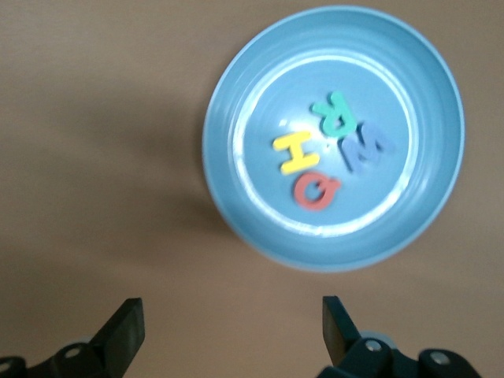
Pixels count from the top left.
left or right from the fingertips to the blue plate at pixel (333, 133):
Right.
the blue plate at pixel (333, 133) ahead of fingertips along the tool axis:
3 inches.
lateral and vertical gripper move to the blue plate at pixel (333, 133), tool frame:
Right: 3 inches, then up: 4 inches.
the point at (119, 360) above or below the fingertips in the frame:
Below.
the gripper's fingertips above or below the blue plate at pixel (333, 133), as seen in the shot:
Below.
